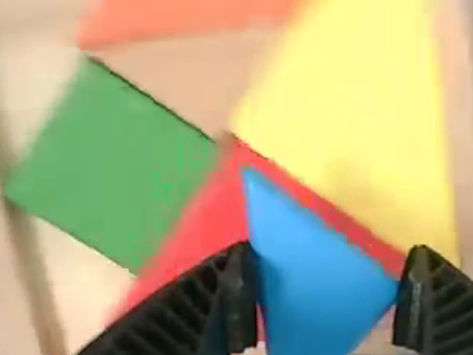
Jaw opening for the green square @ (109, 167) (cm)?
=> Around 3.5 cm.
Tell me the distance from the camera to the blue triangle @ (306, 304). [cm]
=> Around 14.1 cm.
